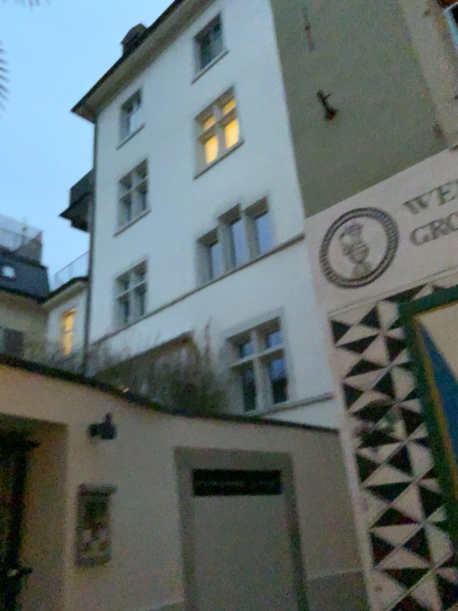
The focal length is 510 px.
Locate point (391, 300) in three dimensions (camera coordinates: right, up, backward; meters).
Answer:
(1.25, -0.01, -3.93)

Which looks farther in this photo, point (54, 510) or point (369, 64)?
point (369, 64)

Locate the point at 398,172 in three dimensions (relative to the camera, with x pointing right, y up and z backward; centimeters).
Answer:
(139, 104, -418)

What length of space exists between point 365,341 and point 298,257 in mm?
1211

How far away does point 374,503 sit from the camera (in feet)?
11.9

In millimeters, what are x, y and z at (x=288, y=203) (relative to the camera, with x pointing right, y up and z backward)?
(582, 923, -4918)

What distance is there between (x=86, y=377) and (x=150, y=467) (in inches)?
45.6

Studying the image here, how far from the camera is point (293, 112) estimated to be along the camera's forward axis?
194 inches

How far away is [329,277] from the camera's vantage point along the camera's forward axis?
4.43 meters

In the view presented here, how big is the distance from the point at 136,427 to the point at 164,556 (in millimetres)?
1231

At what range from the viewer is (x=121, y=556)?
4.26 meters

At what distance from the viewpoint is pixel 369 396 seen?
3.86m

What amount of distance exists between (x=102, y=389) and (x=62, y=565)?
4.64ft

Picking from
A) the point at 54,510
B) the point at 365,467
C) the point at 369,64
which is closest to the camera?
the point at 365,467

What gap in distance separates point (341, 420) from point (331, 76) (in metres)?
3.15

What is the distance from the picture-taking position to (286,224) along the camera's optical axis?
4.92 meters

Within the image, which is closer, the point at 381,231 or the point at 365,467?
the point at 365,467

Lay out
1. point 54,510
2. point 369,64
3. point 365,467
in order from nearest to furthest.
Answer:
point 365,467 < point 54,510 < point 369,64

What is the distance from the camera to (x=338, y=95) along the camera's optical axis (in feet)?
15.6

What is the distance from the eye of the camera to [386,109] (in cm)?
441

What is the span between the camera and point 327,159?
4727 millimetres

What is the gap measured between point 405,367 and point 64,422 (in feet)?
8.80
